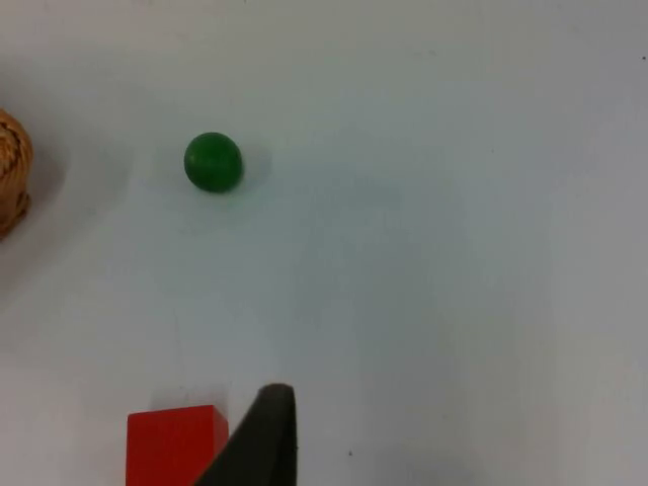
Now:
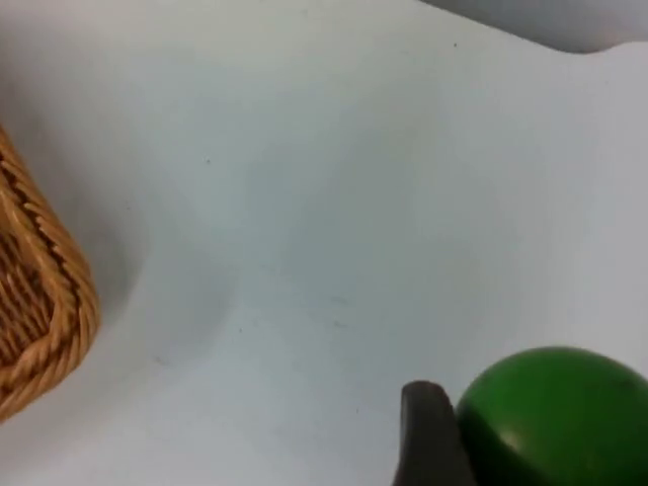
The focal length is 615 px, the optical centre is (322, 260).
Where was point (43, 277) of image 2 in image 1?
out of view
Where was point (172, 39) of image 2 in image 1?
[66, 44]
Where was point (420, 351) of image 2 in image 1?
[261, 164]
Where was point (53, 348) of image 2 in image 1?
[6, 167]
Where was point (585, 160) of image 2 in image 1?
[342, 38]
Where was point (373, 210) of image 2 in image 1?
[212, 97]
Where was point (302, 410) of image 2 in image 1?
[190, 215]
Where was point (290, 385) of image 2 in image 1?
[179, 203]
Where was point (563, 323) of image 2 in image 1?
[350, 125]
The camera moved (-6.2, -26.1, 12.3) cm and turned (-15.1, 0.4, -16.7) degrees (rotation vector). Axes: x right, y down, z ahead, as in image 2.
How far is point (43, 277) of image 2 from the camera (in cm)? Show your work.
In image 1: out of view, so can't triangulate
Depth ≈ 26.1 cm
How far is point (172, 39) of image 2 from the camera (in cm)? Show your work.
In image 1: (66, 44)
Lens distortion: small
With the camera's turn undone = (66, 44) rotated by (15.1, -0.4, 16.7) degrees = (130, -242)
Disparity in y = -242 - 39 = -281 px
Pixels from centre = -242 - 260 = -502 px
Depth = (focal length × move down - pixels from centre × move ahead) / disparity = (615 × (-26.1) - (-502) × 12.3) / (-281) = (-16051.5 - (-6174.6)) / (-281) = -9876.9 / (-281) = 35.1 cm
